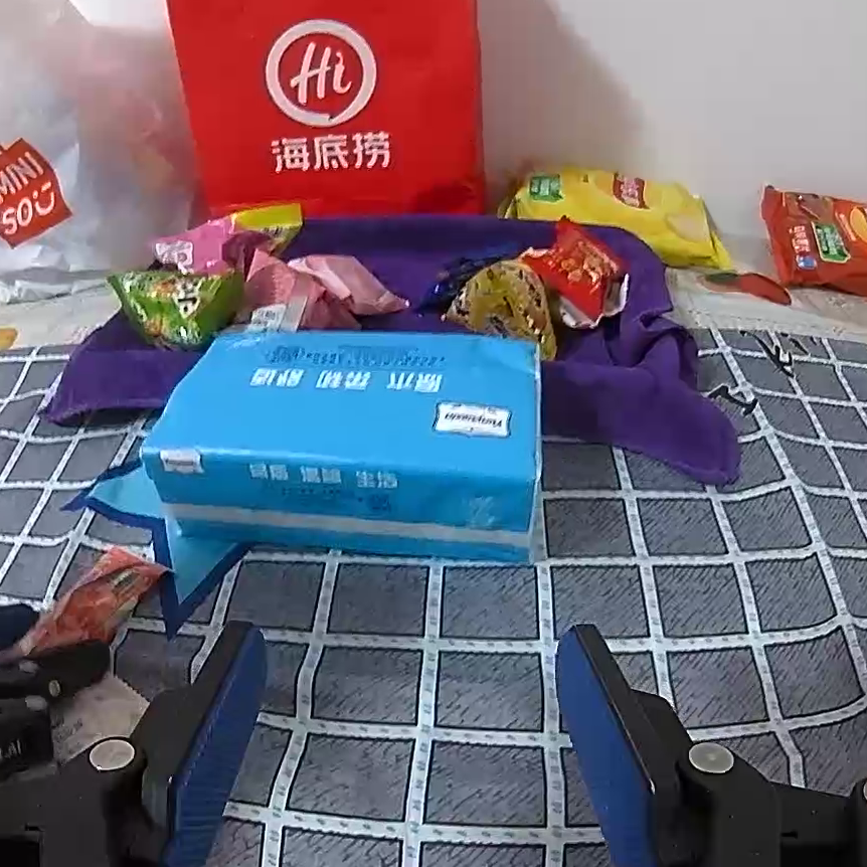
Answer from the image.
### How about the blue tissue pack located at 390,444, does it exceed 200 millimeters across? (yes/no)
No.

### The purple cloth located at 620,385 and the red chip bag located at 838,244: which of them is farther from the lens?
The farther one is the red chip bag.

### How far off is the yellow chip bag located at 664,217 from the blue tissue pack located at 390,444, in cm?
Roughly 35.6 centimeters in a straight line.

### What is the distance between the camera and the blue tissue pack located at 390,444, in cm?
21.8 centimeters, roughly.

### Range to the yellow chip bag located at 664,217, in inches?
17.0 inches from the camera.

